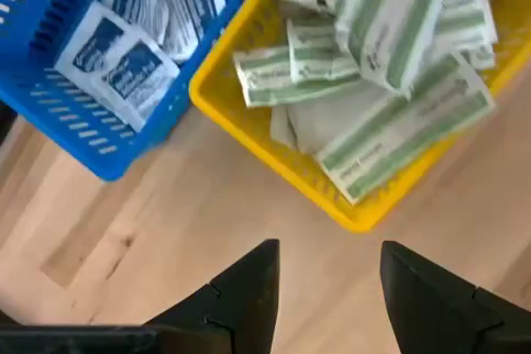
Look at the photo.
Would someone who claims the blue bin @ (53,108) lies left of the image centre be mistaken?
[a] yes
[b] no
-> b
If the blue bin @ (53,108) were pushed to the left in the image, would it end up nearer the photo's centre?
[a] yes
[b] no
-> b
